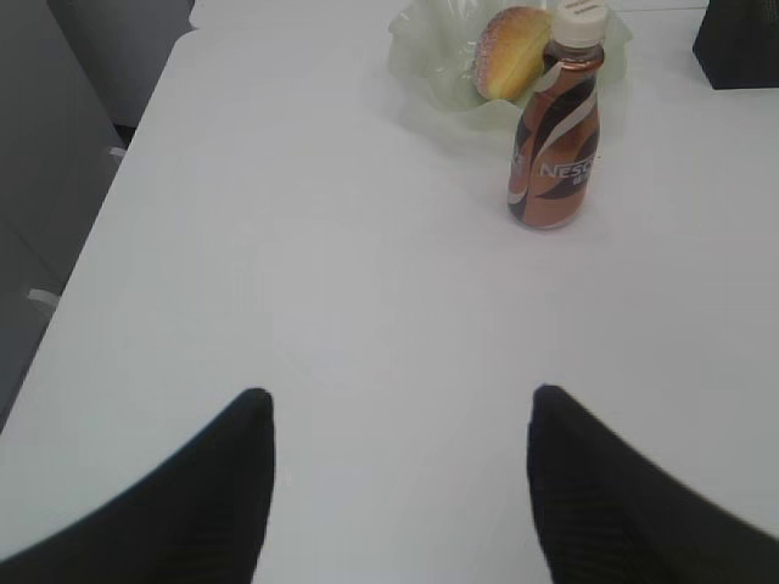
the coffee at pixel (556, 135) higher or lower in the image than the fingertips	higher
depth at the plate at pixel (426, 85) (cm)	52
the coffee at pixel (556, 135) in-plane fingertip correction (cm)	right by 11, up by 1
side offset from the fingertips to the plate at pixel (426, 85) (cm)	right by 3
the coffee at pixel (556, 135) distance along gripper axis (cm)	31
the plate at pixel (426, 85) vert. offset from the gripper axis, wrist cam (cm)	up by 4
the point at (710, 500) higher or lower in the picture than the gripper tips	lower
